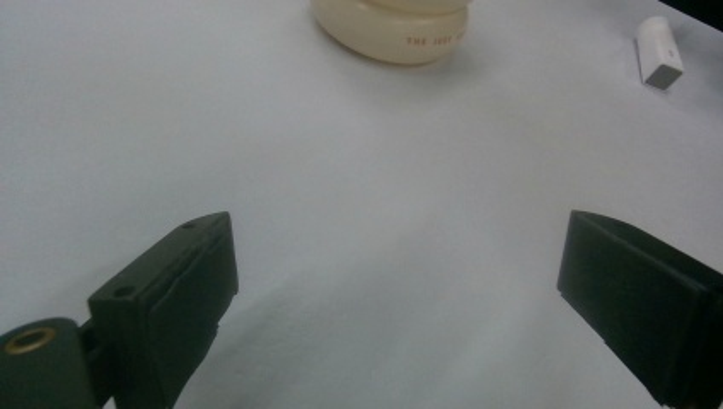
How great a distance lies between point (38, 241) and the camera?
118 millimetres

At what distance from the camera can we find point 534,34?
307 millimetres

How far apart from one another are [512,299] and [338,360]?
73mm

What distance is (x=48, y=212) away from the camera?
0.410 feet

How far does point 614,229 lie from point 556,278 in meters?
0.085

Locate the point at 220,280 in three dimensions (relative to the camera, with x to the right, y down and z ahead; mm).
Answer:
(-31, 16, 80)

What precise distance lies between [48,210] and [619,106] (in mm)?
330

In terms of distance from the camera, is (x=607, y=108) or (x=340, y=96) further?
(x=607, y=108)

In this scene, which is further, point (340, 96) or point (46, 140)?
point (340, 96)

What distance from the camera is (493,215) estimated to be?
17.0 cm

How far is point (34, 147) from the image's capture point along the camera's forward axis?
5.46 inches

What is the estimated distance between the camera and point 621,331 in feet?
0.243

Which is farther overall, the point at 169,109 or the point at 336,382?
the point at 169,109

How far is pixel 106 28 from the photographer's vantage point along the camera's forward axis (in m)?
0.190

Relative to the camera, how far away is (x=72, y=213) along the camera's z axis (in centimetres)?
12.6

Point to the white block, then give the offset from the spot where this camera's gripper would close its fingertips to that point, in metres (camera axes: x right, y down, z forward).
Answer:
(659, 51), offset (0.227, -0.129, 0.178)

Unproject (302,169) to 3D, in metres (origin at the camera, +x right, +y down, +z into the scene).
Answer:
(-0.026, -0.015, 0.162)

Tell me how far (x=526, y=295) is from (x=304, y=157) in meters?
0.109
